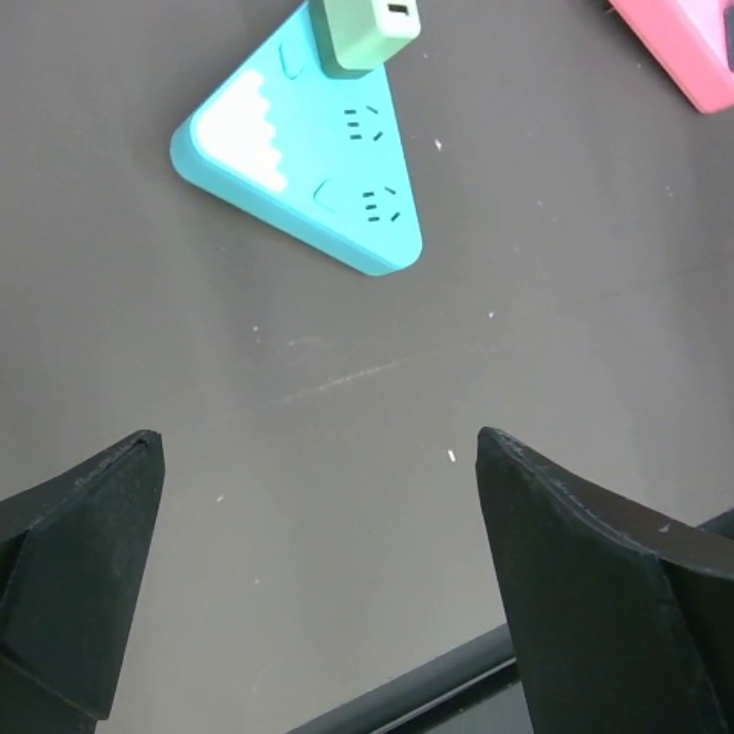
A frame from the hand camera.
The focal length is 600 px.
In image coordinates, is the end effector's position left of the teal triangular power strip located at x=294, y=144?
(A) No (B) Yes
A
moving the gripper 3 inches forward: do the fingertips end up past the teal triangular power strip located at x=294, y=144?
(A) No (B) Yes
A
Keeping the pink power strip located at x=684, y=34 where it is, which way must the teal triangular power strip located at x=294, y=144 be moved to reach it, right or left?
(A) left (B) right
B
Would advancing the gripper 30 inches along its pointing direction carry the fingertips beyond the point level with the pink power strip located at x=684, y=34?
(A) Yes (B) No
A
